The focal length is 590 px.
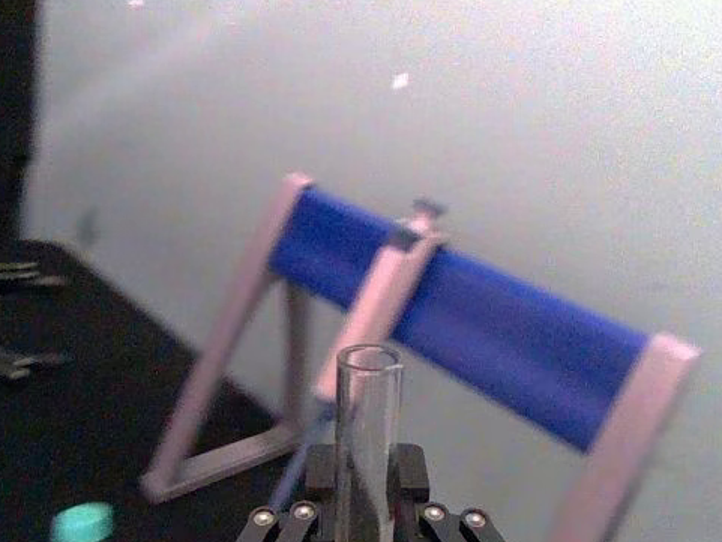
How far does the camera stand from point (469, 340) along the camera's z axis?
35.1 centimetres

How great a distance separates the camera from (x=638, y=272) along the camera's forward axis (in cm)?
40.4

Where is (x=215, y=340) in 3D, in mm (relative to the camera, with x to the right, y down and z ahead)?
(-112, 53, 450)

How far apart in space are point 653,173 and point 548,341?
0.153 m

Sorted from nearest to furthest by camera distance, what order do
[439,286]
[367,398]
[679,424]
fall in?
[367,398], [439,286], [679,424]

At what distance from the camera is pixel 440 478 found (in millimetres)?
511

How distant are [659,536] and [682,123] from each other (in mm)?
275

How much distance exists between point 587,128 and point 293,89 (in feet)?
0.967

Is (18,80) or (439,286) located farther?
(18,80)

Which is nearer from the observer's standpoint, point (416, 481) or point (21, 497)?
point (416, 481)

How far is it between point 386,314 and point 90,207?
0.656 meters

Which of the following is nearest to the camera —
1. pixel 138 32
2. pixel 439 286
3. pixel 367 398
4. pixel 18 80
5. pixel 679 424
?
pixel 367 398

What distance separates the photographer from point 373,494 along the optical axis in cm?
14.3

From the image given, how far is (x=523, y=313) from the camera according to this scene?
1.107 ft

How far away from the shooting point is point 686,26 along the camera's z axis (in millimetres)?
377

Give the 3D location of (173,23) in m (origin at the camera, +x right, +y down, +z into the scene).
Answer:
(-0.225, -0.298, 0.700)

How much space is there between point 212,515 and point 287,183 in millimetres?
275

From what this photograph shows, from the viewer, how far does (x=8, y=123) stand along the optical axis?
0.917m

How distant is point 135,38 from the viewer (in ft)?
2.463

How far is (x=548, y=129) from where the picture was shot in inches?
17.14

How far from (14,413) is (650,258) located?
53.7 cm

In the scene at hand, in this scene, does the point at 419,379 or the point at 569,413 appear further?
the point at 419,379

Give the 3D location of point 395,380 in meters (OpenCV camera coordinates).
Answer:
(0.008, 0.026, 0.142)
